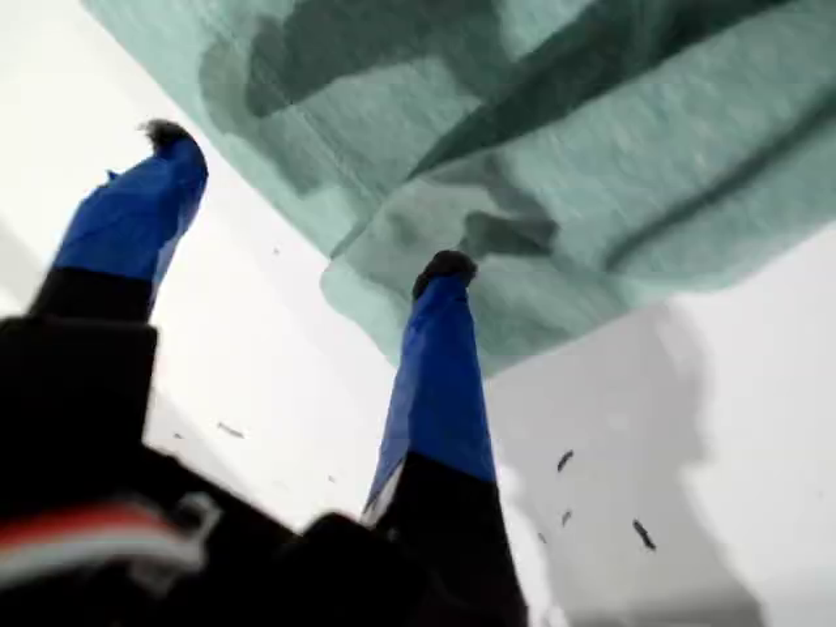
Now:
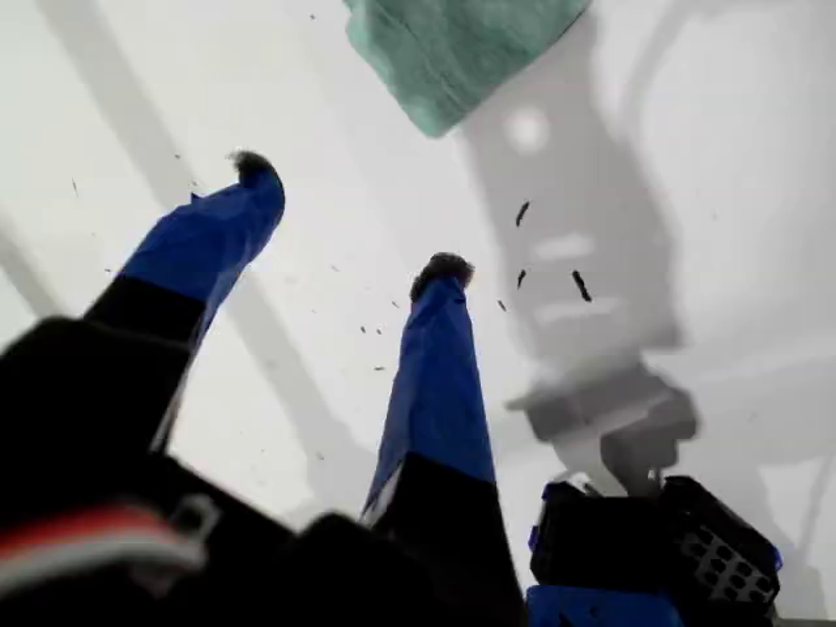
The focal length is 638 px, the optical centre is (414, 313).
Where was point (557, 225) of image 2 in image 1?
[605, 482]
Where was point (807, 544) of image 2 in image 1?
out of view
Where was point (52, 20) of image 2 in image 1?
out of view
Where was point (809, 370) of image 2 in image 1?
out of view
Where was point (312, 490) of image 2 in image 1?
out of view
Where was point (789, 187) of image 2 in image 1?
out of view
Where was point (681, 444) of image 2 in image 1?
out of view
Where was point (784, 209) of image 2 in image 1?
out of view
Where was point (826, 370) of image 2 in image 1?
out of view
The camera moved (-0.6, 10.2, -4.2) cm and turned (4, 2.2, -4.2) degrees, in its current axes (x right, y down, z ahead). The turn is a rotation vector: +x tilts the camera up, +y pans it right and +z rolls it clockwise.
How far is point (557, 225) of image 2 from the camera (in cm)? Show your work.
Same point in image 1: (605, 482)
Lens distortion: small
Corrected for the turn = (605, 482) rotated by (-4, -2.2, 4.2) degrees = (568, 542)
Parallax in y = 542 − 225 = 317 px
Pixels from centre = 542 − 313 = 229 px
Depth = (focal length × move down − pixels from centre × move ahead) / parallax = (638 × 10.2 − 229 × (-4.2)) / 317 = (6507.6 − (-961.8)) / 317 = 7469.4 / 317 = 23.6 cm
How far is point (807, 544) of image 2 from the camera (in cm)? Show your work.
Same point in image 1: out of view, so can't triangulate
Depth by eye ≈ 28.6 cm
